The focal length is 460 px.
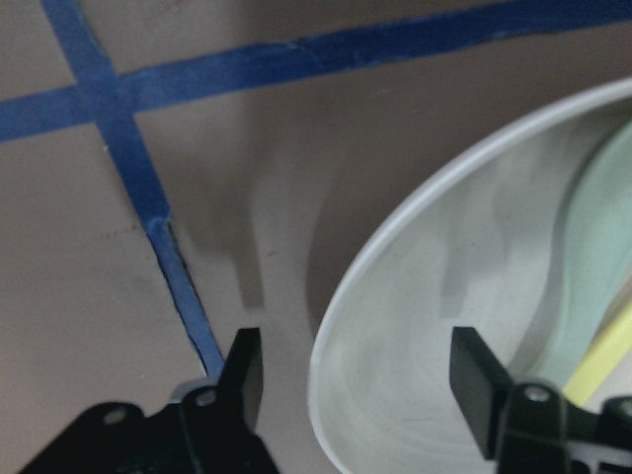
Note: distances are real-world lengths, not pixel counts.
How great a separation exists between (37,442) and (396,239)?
0.549 ft

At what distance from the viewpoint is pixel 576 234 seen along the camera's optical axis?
0.142m

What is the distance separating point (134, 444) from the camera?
0.096m

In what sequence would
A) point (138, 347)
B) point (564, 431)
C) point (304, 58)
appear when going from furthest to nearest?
1. point (138, 347)
2. point (304, 58)
3. point (564, 431)

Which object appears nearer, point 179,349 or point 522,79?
point 522,79

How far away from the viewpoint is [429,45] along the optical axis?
0.392ft

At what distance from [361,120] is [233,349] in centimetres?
7.4

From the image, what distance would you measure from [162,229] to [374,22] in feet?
0.275

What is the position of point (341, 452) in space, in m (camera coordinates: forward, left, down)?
(0.168, -0.006, 0.079)

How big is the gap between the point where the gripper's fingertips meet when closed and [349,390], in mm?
22

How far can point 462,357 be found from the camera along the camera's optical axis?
134mm

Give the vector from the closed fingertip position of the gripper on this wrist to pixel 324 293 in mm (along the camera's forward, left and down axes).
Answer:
(2, 11, -18)

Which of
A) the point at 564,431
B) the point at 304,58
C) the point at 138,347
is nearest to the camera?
the point at 564,431

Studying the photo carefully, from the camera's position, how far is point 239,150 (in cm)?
12.9

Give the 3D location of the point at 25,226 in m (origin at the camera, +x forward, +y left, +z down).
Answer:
(0.133, 0.087, -0.003)

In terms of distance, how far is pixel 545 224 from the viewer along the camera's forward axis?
0.150m

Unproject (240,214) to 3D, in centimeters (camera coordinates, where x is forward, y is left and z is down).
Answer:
(14.0, 2.5, -0.6)

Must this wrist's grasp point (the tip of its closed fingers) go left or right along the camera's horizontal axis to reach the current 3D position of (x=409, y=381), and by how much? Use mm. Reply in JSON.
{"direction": "right", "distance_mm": 23}

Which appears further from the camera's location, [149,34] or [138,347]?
[138,347]

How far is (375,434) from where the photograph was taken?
186mm

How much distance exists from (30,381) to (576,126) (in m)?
0.201

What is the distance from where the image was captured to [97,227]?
137 mm

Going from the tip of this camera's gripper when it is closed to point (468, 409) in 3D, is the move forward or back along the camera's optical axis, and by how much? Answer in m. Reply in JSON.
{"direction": "back", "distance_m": 0.030}

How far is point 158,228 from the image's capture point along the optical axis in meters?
0.139

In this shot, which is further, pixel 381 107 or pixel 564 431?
pixel 381 107

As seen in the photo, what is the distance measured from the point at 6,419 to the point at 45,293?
6.8 centimetres

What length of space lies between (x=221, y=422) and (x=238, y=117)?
76mm
